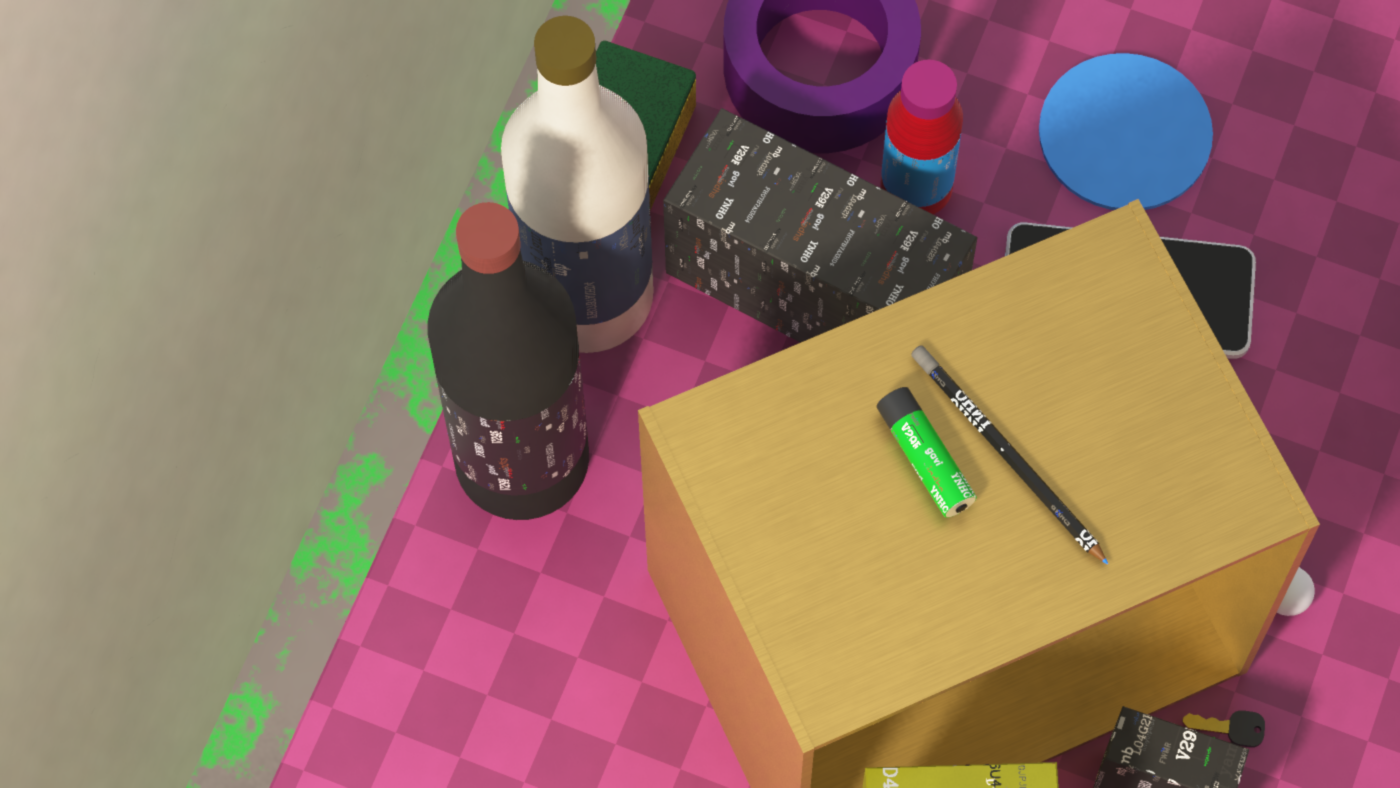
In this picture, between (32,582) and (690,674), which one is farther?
(32,582)

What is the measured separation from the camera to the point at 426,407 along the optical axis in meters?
2.588

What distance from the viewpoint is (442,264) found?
2.634 meters

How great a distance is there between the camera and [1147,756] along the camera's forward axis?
5.629 ft

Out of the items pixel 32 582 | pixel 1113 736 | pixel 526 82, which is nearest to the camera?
pixel 1113 736

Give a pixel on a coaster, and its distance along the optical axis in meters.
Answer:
[1125, 131], 1.942 meters

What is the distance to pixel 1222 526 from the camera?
1.601 meters

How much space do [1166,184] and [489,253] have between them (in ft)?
1.660

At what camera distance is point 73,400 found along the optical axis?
6.307 feet

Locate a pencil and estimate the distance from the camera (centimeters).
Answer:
(1008,452), 160.8 centimeters

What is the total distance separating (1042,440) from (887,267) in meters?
0.219

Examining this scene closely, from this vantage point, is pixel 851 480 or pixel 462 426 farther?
pixel 462 426

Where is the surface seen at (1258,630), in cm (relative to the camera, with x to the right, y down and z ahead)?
(29.3, 12.4, 174.9)

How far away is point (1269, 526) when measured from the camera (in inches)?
63.03

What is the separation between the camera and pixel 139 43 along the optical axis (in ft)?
5.968

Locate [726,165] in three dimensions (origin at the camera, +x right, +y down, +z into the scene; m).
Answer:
(0.015, -0.125, 1.830)

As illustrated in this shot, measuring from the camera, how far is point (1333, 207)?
192.7 centimetres

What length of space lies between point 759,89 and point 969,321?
312 millimetres

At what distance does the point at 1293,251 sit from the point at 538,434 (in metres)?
0.470
